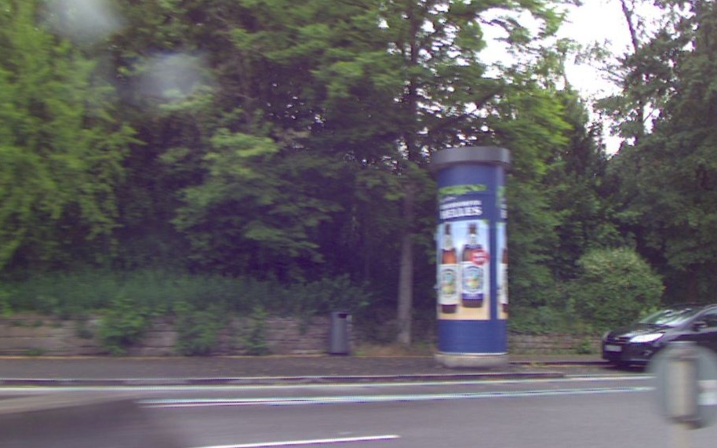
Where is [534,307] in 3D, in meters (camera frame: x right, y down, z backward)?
(4.92, 2.26, -21.90)

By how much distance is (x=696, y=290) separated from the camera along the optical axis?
26.0 metres

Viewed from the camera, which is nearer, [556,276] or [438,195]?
[438,195]

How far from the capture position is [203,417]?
859 centimetres

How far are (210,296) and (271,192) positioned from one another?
2.64 metres

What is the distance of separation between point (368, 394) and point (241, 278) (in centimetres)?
696

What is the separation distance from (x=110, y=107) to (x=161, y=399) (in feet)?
31.6

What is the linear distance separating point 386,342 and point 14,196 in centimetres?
887

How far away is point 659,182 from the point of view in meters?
23.6

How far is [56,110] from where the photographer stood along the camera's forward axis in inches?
671

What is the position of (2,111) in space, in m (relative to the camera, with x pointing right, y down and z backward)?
(-6.75, -2.05, -14.48)

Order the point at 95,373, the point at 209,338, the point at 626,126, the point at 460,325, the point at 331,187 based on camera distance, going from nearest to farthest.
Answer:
the point at 95,373 → the point at 460,325 → the point at 209,338 → the point at 331,187 → the point at 626,126

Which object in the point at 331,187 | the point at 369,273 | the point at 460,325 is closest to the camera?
the point at 460,325

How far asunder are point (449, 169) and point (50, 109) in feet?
28.1

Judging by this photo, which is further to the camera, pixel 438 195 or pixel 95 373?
pixel 438 195

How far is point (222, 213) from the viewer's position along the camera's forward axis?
1723 centimetres

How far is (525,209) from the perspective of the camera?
60.8 feet

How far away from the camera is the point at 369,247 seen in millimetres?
20023

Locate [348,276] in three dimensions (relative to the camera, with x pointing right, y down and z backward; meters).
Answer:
(-0.26, 1.30, -19.72)

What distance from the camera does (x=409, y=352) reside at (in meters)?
17.1

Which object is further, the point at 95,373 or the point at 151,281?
the point at 151,281

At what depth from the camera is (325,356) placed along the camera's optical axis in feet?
52.6

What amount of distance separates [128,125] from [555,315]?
1233 cm
